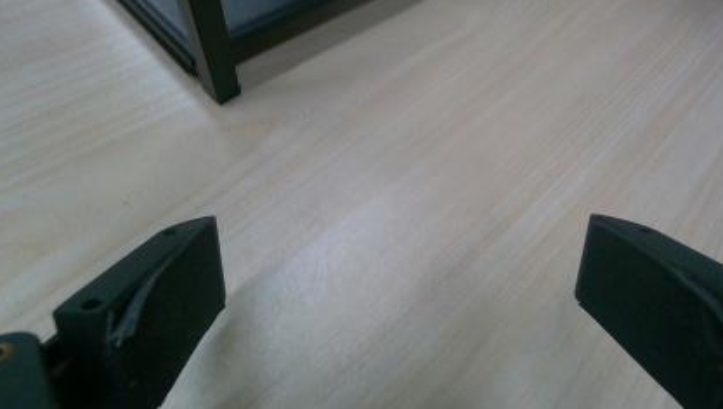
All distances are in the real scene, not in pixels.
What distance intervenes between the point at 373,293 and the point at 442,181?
0.204 ft

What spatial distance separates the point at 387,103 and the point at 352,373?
128 millimetres

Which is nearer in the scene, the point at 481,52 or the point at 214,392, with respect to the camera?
the point at 214,392

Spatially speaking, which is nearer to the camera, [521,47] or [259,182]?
[259,182]

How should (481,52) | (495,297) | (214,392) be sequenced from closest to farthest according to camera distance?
1. (214,392)
2. (495,297)
3. (481,52)

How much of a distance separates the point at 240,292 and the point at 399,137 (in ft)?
0.331

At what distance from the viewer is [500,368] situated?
0.439ft

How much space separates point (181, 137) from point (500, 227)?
14.8cm

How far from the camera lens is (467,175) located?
174 millimetres

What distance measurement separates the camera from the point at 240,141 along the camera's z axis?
173mm

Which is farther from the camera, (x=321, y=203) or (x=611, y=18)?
(x=611, y=18)

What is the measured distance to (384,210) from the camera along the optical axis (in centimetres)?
16.1

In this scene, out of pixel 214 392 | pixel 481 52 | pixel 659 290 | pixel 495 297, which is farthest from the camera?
pixel 481 52

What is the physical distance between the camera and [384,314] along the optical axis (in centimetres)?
13.9

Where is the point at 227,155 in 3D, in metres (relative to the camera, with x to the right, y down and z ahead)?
(-0.060, -0.022, 0.169)

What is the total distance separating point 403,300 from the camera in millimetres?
143

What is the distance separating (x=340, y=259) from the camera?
0.149 metres

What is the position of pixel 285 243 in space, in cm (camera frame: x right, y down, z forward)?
(-3.0, 1.6, 15.0)

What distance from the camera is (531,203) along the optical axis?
17.0cm

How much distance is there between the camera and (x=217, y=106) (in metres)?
0.182

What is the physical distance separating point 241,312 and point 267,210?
0.045 metres

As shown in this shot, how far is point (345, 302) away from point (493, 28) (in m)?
0.191

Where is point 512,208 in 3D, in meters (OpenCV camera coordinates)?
(0.067, 0.002, 0.168)
